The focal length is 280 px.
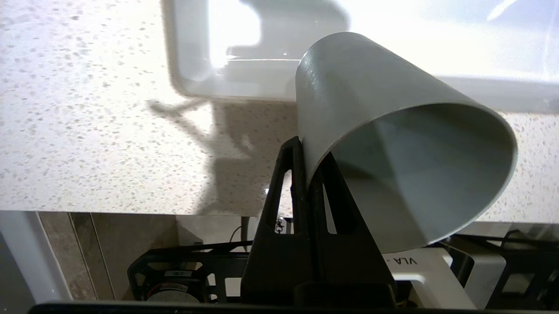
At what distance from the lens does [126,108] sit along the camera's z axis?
0.248 meters

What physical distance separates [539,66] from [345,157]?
0.823ft

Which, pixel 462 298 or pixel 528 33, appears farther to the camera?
pixel 462 298

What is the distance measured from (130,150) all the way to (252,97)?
12.5 cm

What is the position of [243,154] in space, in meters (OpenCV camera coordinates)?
(-0.035, -0.008, 0.274)

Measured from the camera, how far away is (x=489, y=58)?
0.271 metres

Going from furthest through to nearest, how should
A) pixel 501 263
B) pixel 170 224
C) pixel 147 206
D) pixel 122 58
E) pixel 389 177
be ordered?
pixel 170 224, pixel 501 263, pixel 147 206, pixel 122 58, pixel 389 177

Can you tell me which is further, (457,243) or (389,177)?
(457,243)

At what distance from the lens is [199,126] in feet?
0.849

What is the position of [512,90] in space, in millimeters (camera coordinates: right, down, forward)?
(233, -73, 281)

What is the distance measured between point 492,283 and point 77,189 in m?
0.618

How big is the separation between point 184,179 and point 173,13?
0.148 metres

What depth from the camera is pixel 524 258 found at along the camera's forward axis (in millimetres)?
465

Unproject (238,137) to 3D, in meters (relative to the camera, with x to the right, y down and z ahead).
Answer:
(-0.039, -0.024, 0.266)

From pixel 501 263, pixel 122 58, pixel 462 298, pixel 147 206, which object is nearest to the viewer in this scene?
pixel 122 58

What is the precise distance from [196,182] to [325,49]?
0.607 feet

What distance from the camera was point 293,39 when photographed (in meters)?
0.252

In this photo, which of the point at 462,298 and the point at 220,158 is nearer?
the point at 220,158

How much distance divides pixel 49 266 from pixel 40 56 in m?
0.611

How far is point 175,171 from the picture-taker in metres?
0.279

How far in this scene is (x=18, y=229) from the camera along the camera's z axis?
566 mm

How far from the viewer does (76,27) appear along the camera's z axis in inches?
8.53

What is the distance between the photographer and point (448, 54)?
0.268 m
